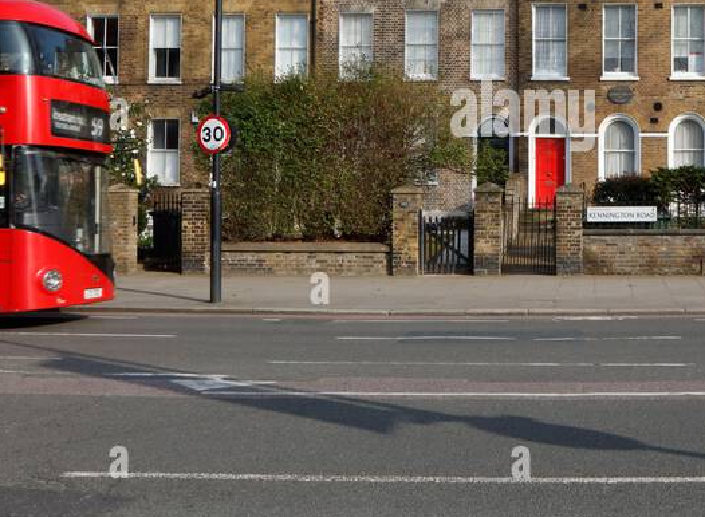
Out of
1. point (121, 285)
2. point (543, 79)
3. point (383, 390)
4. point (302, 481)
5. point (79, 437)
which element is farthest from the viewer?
point (543, 79)

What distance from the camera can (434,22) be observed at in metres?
34.5

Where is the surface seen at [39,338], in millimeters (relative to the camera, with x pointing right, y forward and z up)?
(-3622, 14436, -912)

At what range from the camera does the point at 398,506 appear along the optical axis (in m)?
5.90

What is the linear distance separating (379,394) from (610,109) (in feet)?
83.4

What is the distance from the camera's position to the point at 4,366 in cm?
1175

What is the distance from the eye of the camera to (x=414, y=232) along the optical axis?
22.2 meters

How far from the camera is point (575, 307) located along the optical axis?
56.2 ft

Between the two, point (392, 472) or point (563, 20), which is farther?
point (563, 20)

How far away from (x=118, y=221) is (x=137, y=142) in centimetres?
596

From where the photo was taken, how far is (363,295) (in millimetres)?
19373

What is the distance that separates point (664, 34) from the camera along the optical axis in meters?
32.8

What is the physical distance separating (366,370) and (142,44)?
2745cm

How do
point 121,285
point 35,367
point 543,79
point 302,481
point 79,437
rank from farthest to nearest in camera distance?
1. point 543,79
2. point 121,285
3. point 35,367
4. point 79,437
5. point 302,481

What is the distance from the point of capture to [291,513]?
231 inches

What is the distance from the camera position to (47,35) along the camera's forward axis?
1530 centimetres

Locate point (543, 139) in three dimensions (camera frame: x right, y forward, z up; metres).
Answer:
(5.59, 33.57, 3.47)

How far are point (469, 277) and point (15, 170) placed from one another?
9.49 m

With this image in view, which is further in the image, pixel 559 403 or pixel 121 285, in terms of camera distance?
pixel 121 285

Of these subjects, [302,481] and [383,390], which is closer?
[302,481]

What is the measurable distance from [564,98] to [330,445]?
2723 centimetres

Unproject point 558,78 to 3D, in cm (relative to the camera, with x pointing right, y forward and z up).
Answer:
(601, 3338, 528)

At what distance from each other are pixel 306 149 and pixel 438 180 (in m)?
10.1
